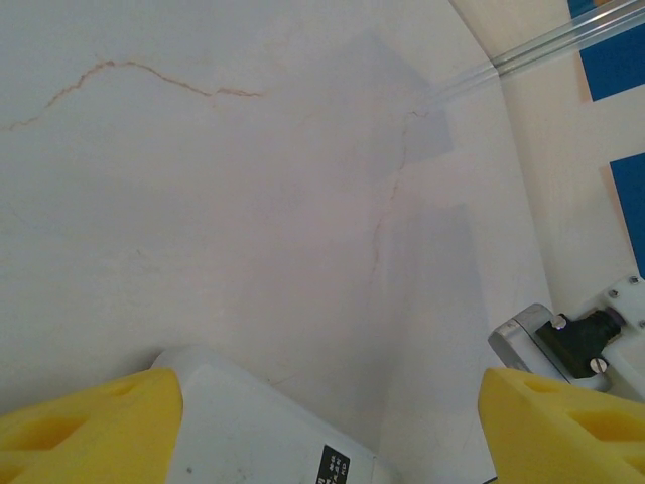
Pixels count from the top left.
vertical offset of the black label from the tool axis in the gripper's frame in centimetres?
Answer:
5.8 cm down
